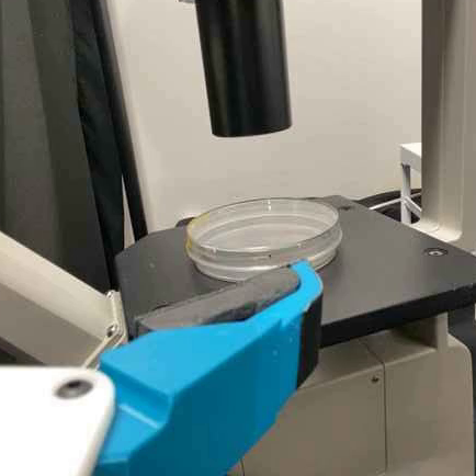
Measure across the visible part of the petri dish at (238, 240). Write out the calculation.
Actual size ≈ 8.7 cm
Edge pixels: (186, 250), (339, 225)
Size in pixels = √((339 − 186)² + (250 − 225)²) = 155 px
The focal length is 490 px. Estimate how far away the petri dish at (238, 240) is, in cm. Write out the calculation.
Depth = focal length × actual size / size in pixels = 490 × 8.7 / 155 = 27.5 cm
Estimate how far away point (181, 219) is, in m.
1.029
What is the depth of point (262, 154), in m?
1.001
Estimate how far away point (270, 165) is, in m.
1.008
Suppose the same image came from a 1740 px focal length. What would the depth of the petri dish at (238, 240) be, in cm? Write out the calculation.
Depth = focal length × actual size / size in pixels = 1740 × 8.7 / 155 = 97.7 cm
